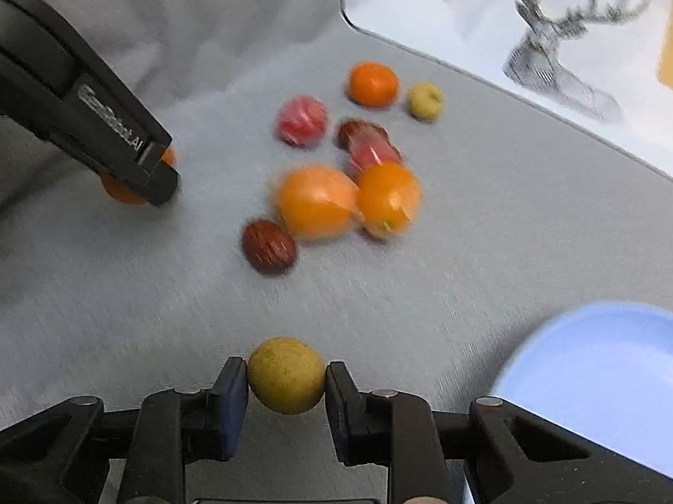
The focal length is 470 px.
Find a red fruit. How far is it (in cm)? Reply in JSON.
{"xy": [303, 121], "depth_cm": 28.3}
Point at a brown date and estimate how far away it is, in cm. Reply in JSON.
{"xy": [269, 246], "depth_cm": 22.2}
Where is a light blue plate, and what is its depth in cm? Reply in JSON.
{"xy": [672, 406], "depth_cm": 17.2}
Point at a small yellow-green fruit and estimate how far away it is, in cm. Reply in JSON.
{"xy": [286, 375], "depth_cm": 13.4}
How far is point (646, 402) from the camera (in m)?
0.176
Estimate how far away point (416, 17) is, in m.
0.433
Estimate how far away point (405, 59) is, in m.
0.388
